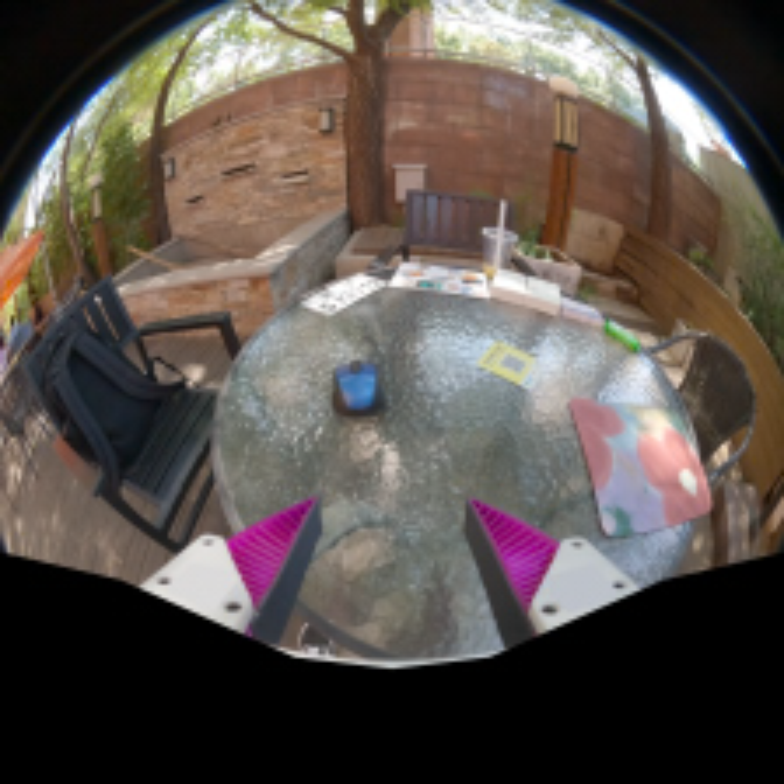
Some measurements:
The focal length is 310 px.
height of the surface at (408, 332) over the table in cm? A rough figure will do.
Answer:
0 cm
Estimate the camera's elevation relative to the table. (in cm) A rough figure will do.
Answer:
27 cm
